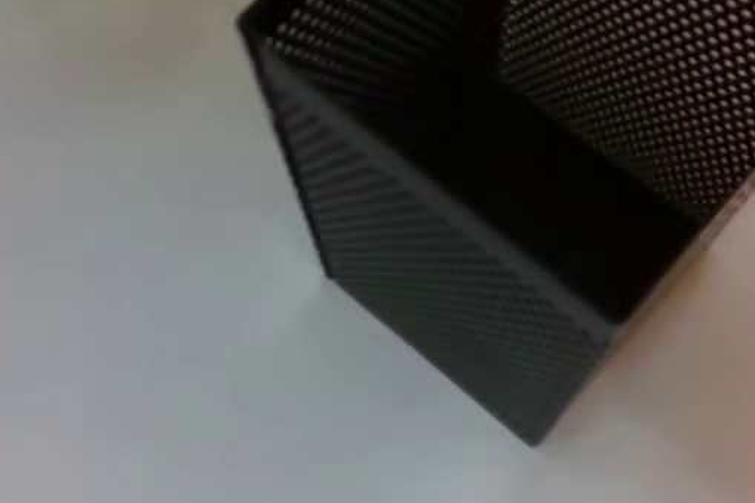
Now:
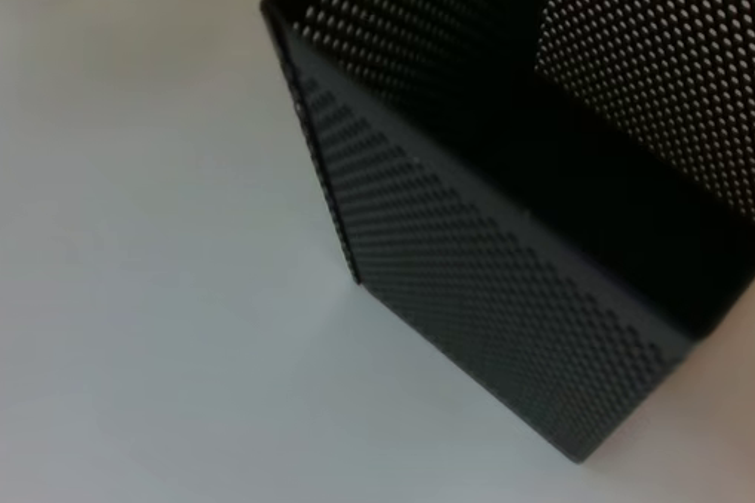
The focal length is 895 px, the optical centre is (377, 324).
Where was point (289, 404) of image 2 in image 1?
[262, 391]
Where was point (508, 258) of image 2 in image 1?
[459, 253]
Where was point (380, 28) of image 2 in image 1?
[348, 41]
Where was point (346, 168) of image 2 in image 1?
[315, 170]
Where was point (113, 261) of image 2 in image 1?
[94, 255]
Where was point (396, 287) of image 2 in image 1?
[363, 280]
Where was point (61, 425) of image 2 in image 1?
[44, 410]
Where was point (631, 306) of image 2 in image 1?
[563, 296]
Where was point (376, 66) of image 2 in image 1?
[343, 75]
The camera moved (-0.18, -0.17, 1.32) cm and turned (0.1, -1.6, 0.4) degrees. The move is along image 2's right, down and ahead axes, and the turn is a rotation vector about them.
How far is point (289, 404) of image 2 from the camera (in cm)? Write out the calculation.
Match in image 1: (262, 391)
Lens distortion: small
Without the rotation = (262, 391) rotated by (-0.1, 1.6, -0.4) degrees = (288, 393)
Disparity in y = 393 - 404 = -11 px
Pixels from centre = 393 - 324 = 69 px
Depth = (focal length * move down - pixels from centre * move ahead) / disparity = (895 * (-0.17) - 69 * 1.32) / (-11) = (-152.15 - 91.08) / (-11) = -243.23 / (-11) = 22.1 cm
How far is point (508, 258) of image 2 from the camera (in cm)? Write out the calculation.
Match in image 1: (459, 253)
Lens distortion: small
Without the rotation = (459, 253) rotated by (-0.1, 1.6, -0.4) degrees = (484, 254)
Disparity in x = 484 - 508 = -24 px
Pixels from centre = 484 - 377 = 107 px
Depth = (focal length * move right - pixels from centre * move ahead) / disparity = (895 * (-0.18) - 107 * 1.32) / (-24) = (-161.1 - 141.24) / (-24) = -302.34 / (-24) = 12.6 cm
